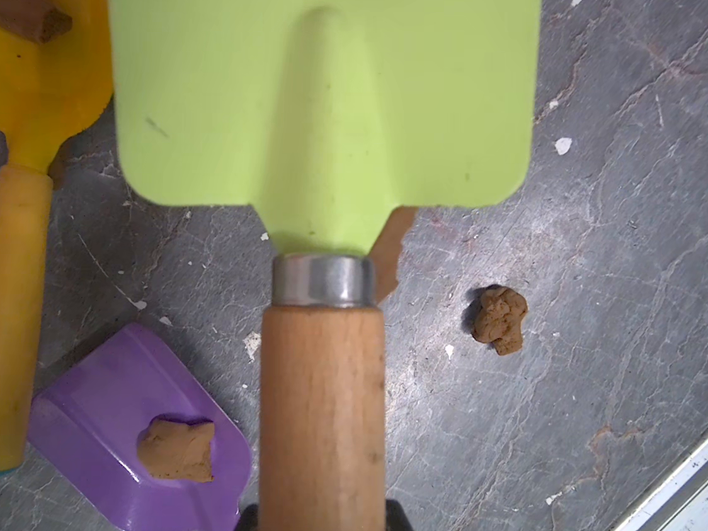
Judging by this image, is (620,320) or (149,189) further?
(620,320)

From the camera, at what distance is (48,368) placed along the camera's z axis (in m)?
0.171

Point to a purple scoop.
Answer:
[137, 434]

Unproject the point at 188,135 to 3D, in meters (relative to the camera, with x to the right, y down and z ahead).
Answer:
(-0.028, -0.020, 0.070)

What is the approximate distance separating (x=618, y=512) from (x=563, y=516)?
2.9 centimetres

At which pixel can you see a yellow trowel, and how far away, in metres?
(14, 62), 0.155 metres

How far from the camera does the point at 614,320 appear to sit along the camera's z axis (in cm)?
20.6

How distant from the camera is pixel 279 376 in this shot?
0.210ft

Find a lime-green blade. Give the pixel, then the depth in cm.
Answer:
[326, 76], 6.9 cm

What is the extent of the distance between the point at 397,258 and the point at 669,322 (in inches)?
5.28

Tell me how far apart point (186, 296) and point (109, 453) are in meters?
0.071

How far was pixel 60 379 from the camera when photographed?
0.161 meters

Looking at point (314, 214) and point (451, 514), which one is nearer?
point (314, 214)

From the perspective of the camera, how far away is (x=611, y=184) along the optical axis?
0.200 metres

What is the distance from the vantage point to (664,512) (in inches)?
8.68

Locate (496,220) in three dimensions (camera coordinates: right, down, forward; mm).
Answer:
(62, -18, 194)

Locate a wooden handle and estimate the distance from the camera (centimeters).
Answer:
[319, 402], 6.1 centimeters

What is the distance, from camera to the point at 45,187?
150 mm

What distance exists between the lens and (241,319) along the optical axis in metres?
0.181

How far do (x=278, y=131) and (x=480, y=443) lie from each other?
0.592 ft

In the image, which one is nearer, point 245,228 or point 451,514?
point 245,228
